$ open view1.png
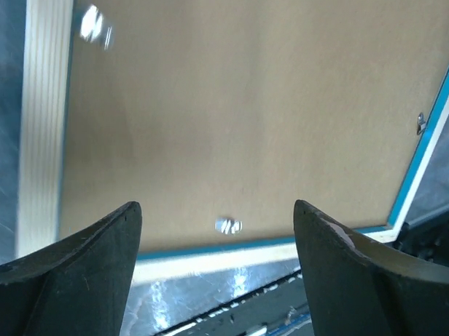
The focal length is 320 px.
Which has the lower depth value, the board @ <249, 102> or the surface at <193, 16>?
The surface at <193, 16>
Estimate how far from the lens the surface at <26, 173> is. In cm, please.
14.7 centimeters
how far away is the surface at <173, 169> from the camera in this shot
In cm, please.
18.8 centimeters
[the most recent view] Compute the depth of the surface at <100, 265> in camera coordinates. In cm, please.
9.6 centimeters
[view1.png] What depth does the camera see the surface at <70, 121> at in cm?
14.9 centimeters
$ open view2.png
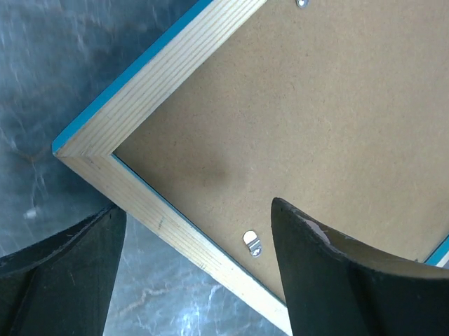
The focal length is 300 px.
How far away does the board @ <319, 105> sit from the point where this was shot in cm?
18.2 centimeters
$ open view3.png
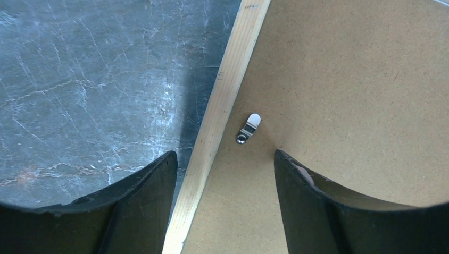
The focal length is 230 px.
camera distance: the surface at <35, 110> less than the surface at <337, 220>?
No
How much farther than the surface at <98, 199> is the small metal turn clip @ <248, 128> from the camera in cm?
7.4 centimeters
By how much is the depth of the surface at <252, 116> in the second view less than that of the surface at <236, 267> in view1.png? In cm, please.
8.4 centimeters
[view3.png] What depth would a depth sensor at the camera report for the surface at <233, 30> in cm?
13.1 centimeters
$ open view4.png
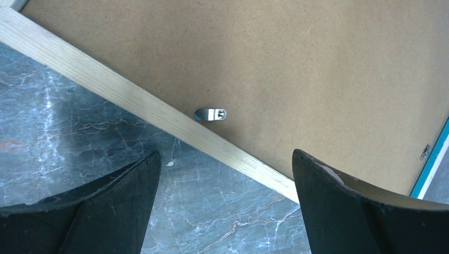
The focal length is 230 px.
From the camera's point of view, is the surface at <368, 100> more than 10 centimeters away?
Yes
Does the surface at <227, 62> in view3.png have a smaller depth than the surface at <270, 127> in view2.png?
Yes
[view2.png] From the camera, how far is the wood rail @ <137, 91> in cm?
12.1 centimeters
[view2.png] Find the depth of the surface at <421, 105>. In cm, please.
23.0 centimeters
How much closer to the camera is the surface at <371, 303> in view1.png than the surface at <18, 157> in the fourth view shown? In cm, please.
4.7 centimeters
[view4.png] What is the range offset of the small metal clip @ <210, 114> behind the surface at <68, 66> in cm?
4.0 centimeters
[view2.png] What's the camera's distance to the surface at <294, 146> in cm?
18.4 centimeters
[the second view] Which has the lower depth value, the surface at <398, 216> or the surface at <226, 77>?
The surface at <226, 77>
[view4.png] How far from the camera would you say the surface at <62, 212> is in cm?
6.1 centimeters
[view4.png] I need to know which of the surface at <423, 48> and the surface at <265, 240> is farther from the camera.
The surface at <423, 48>
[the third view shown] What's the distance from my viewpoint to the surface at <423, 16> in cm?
13.5 centimeters
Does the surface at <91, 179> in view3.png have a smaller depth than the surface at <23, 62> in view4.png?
No
